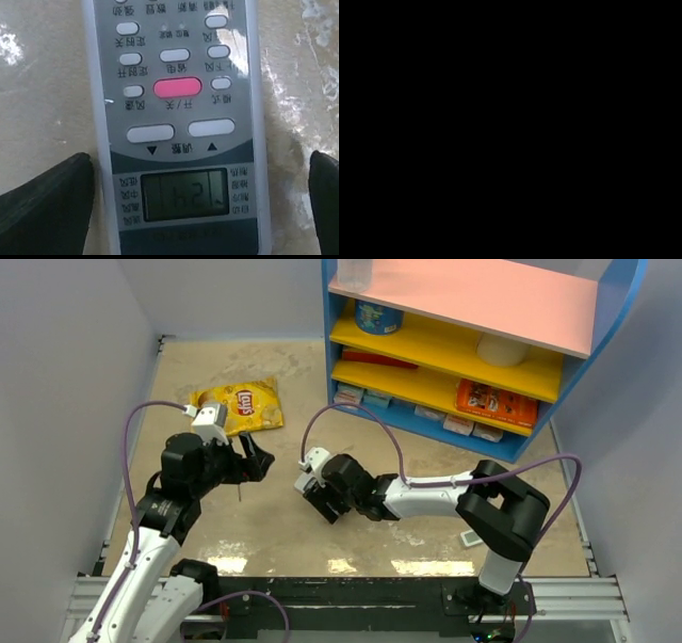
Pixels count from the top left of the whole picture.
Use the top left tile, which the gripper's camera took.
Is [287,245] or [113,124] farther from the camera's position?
[287,245]

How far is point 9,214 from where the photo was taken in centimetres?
9.5

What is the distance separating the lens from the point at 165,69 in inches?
5.25

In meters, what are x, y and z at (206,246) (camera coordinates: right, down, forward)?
(0.012, 0.038, 0.143)

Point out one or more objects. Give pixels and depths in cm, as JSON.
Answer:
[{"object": "remote control", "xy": [171, 69], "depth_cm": 13.4}]

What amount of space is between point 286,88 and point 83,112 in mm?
71

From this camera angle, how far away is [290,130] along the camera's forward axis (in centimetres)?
15.4

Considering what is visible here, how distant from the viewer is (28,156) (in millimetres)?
156

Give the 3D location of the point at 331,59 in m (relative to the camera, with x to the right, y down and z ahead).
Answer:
(0.057, -0.024, 0.150)

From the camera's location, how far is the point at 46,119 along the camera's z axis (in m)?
0.153

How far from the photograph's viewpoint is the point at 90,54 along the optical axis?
135 millimetres

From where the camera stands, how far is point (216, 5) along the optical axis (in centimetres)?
13.0

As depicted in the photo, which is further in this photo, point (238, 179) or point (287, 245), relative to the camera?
point (287, 245)

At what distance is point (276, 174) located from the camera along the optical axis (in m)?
0.157

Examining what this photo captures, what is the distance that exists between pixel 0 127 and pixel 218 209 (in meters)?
0.079

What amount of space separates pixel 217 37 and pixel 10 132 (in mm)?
77
